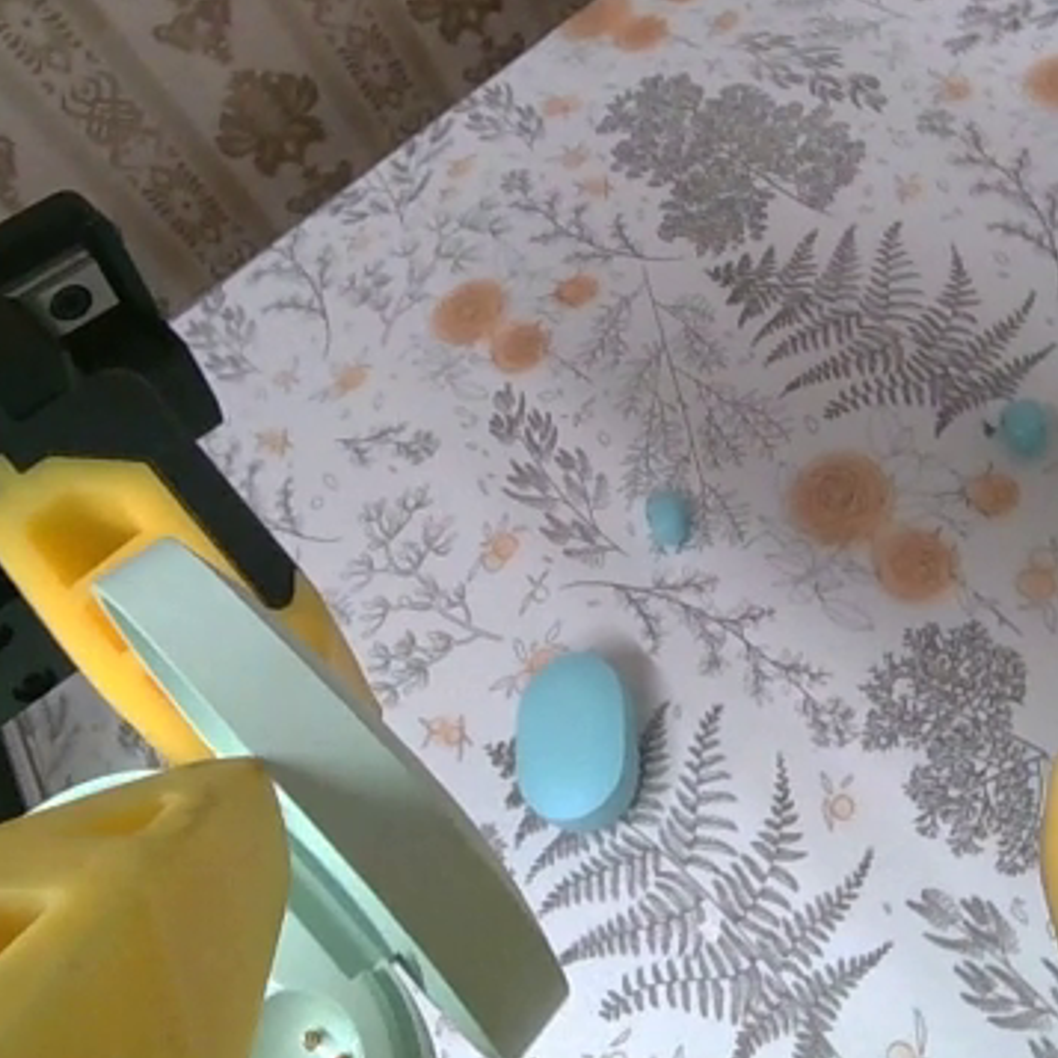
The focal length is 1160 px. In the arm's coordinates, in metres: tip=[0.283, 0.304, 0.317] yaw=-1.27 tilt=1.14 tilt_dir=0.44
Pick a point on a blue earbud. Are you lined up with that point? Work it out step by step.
Blue earbud: at (668, 523)
Going straight down, the gripper lands: below the picture
Offset right in the picture ≈ -0.079 m
Offset up in the picture ≈ 0.209 m
Picture right, in the arm's axes = (cos(yaw), sin(yaw)) = (cos(-1.27), sin(-1.27)) = (0.296, -0.955)
Picture up, in the arm's axes = (-sin(yaw), cos(yaw)) = (0.955, 0.296)
Move = offset right × picture right + offset up × picture up = -0.079 × (0.296, -0.955) + 0.209 × (0.955, 0.296) = (0.176, 0.137) m
Goal = tip + move = (0.283, 0.304) + (0.176, 0.137) = (0.459, 0.441) m
Length of the move = √(0.176² + 0.137²) = 0.223 m
Lined up (within 0.02 m)? 0.223 ≥ 0.02, so no
